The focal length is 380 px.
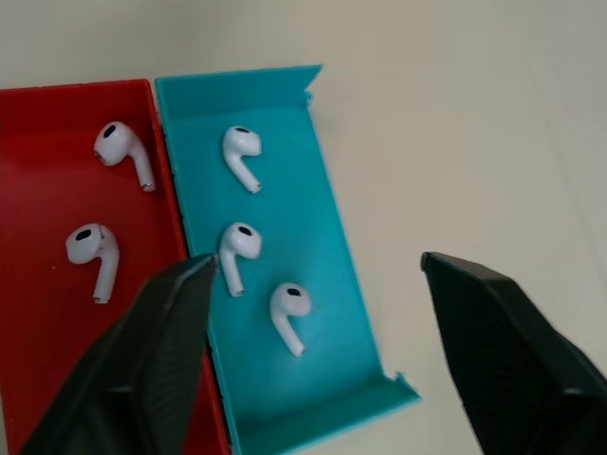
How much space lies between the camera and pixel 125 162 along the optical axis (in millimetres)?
192

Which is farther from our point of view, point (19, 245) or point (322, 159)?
point (322, 159)

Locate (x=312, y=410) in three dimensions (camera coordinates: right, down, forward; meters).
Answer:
(0.007, 0.096, 0.193)

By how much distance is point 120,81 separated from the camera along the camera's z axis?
0.532 ft

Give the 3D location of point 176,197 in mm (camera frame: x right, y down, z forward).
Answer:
(-59, -14, 182)

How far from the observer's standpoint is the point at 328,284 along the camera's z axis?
0.214 metres

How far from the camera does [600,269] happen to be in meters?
0.268

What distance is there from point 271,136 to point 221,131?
1.17 inches

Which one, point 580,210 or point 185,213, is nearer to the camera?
point 185,213

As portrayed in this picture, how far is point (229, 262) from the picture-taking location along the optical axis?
0.193 meters

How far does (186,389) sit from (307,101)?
19.0cm

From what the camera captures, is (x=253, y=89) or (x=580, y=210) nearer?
(x=253, y=89)

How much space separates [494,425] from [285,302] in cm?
13.2

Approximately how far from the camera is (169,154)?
181 mm

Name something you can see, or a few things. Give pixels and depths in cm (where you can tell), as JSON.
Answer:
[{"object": "red tray", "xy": [57, 314]}, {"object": "earbuds", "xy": [238, 248], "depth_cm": 19.1}]

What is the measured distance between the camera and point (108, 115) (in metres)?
0.179

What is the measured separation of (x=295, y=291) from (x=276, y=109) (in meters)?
0.109

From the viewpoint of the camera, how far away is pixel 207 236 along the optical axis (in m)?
0.199
